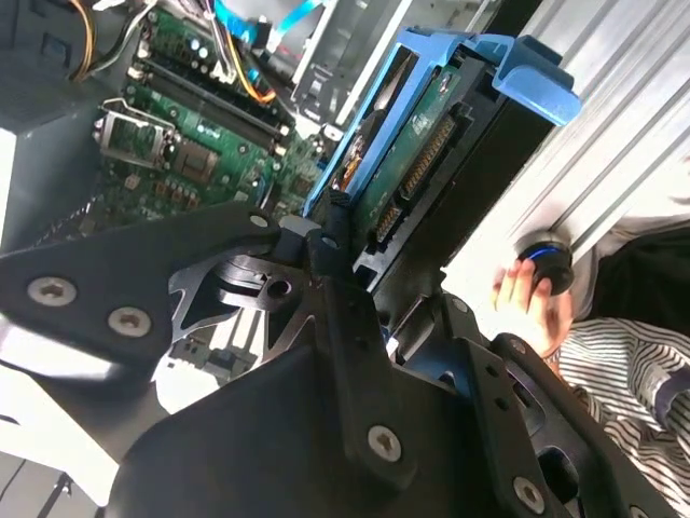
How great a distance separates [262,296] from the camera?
0.365 feet

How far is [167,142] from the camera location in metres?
0.43

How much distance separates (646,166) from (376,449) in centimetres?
52.8

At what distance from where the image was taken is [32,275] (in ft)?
0.22

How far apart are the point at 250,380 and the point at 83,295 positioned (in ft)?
0.10

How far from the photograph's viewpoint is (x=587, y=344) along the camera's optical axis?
0.79 m

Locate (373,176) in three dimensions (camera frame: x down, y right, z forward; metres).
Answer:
(-0.029, 0.011, 0.152)

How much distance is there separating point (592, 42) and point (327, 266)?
428 millimetres

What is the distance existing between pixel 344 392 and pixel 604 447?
61mm

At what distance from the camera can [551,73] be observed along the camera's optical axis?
0.320 ft

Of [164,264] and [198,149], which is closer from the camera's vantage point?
[164,264]

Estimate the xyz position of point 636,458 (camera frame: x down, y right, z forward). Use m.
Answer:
(0.297, 0.434, 0.625)

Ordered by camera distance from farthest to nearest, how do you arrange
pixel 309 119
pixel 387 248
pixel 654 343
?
pixel 654 343, pixel 309 119, pixel 387 248

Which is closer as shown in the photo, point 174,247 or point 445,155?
point 174,247

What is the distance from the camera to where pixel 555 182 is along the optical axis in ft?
1.56

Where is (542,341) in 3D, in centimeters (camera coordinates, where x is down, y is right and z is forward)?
(9.9, 23.5, 50.0)

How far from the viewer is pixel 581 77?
0.41 metres

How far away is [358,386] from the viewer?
0.07 m

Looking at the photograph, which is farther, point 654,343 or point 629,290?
point 629,290

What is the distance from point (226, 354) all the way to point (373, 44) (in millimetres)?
331

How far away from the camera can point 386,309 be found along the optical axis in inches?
5.22

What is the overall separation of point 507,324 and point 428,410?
47.1 centimetres

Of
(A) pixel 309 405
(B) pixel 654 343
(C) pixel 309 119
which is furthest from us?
(B) pixel 654 343
